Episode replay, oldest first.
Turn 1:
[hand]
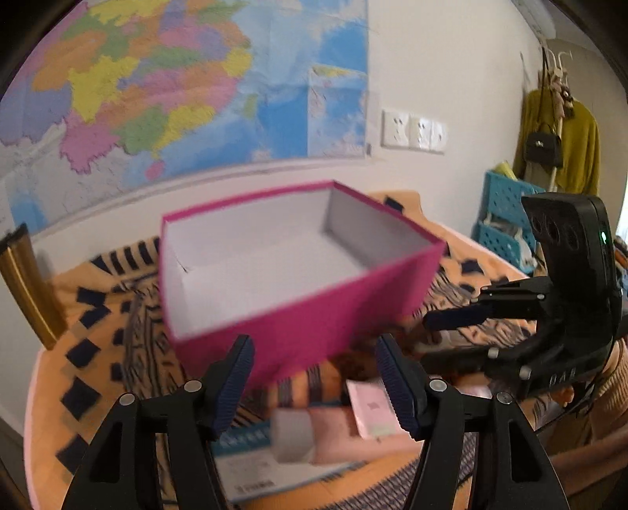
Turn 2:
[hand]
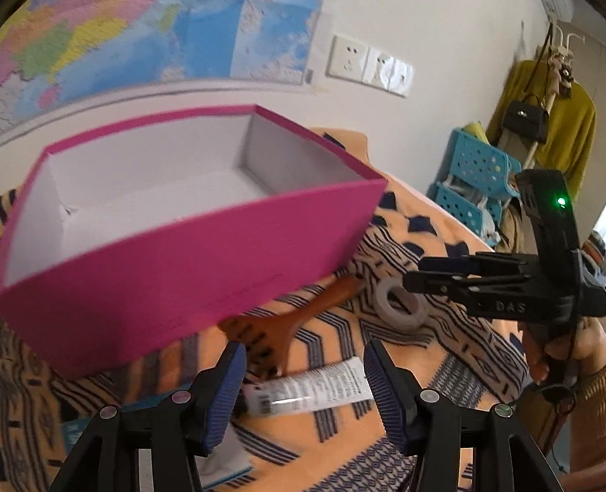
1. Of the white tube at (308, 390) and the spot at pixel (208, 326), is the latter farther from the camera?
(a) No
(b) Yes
b
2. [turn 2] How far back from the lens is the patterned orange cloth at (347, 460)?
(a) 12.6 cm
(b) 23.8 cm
a
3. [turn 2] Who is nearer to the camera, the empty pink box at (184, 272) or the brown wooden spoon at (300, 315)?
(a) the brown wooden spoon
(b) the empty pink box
b
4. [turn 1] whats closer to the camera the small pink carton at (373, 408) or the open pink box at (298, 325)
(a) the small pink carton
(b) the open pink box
a
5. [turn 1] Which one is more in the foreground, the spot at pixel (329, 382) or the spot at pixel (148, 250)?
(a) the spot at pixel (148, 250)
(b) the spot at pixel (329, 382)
b
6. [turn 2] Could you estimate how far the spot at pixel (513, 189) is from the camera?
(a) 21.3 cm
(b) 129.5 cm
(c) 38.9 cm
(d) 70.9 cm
d
